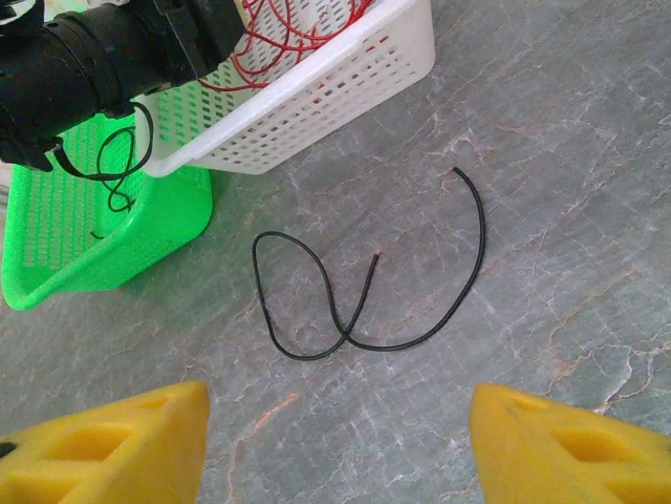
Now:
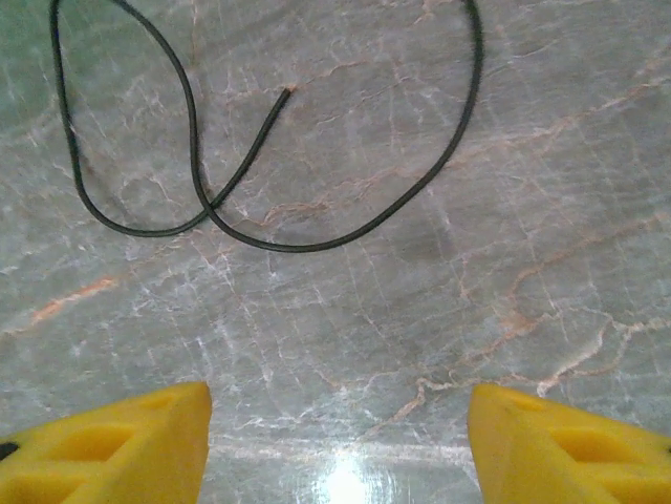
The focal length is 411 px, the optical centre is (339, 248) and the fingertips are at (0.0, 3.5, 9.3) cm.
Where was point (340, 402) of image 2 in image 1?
[452, 452]
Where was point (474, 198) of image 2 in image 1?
[504, 288]
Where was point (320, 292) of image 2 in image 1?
[421, 373]
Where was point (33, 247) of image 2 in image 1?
[250, 381]
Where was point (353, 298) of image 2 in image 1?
[444, 373]
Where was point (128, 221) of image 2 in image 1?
[301, 353]
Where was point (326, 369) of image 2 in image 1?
[437, 428]
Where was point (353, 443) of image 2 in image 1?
[470, 484]
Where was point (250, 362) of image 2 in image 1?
[386, 433]
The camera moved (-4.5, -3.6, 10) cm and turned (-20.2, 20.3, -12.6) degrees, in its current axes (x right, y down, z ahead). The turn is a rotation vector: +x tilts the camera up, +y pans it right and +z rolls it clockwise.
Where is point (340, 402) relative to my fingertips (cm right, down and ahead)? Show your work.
Same point in image 1: (452, 452)
Lens distortion: small
Corrected for the turn = (452, 452) rotated by (20.2, -20.3, 12.6) degrees = (273, 292)
Shift in y = 292 - 402 = -110 px
Pixels from centre = 292 - 248 = 44 px
Depth = (focal length * move down - pixels from centre * move ahead) / shift = (411 * (-3.6) - 44 * 10) / (-110) = (-1479.6 - 440) / (-110) = -1919.6 / (-110) = 17.5 cm
Right of the camera = (x - centre x) * depth / focal length = (340 - 339) * 17.5 / 411 = 0.0 cm
Down from the camera = (y - centre y) * depth / focal length = (402 - 248) * 17.5 / 411 = 6.6 cm
Offset = (right, down, depth) - fingertips = (0.0, 6.6, 17.5) - (0.0, 3.5, 9.3) = (0.0, 3.1, 8.2) cm
Would the fingertips close on that exact spot? no
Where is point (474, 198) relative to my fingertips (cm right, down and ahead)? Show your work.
Same point in image 1: (504, 288)
Lens distortion: small
Corrected for the turn = (504, 288) rotated by (20.2, -20.3, 12.6) degrees = (355, 161)
Shift in x = 355 - 474 = -119 px
Pixels from centre = 355 - 339 = 16 px
Depth = (focal length * move right - pixels from centre * move ahead) / shift = (411 * (-4.5) - 16 * 10) / (-119) = (-1849.5 - 160) / (-119) = -2009.5 / (-119) = 16.9 cm
Right of the camera = (x - centre x) * depth / focal length = (474 - 339) * 16.9 / 411 = 5.6 cm
Down from the camera = (y - centre y) * depth / focal length = (198 - 248) * 16.9 / 411 = -2.1 cm
Offset = (right, down, depth) - fingertips = (5.6, -2.1, 16.9) - (0.0, 3.5, 9.3) = (5.6, -5.6, 7.6) cm
Would the fingertips close on that exact spot? no
